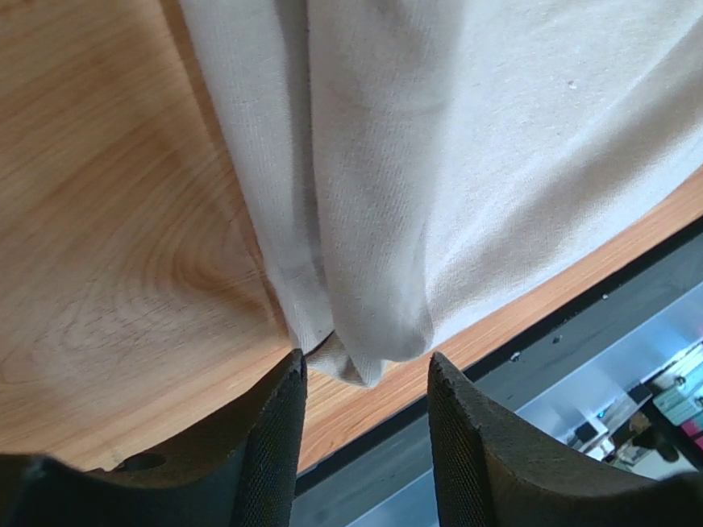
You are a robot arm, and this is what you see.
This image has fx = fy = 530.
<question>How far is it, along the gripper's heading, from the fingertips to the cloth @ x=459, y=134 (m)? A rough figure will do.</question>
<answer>Approx. 0.03 meters</answer>
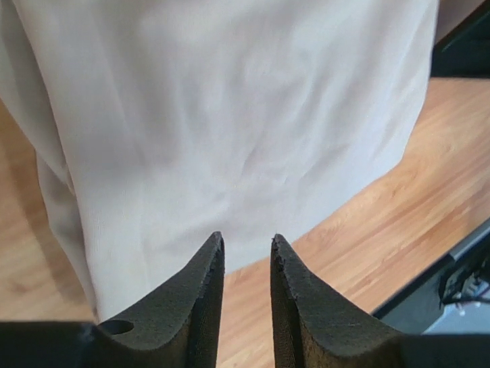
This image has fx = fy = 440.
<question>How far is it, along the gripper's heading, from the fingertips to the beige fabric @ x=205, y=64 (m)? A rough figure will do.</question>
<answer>Approx. 0.08 meters</answer>
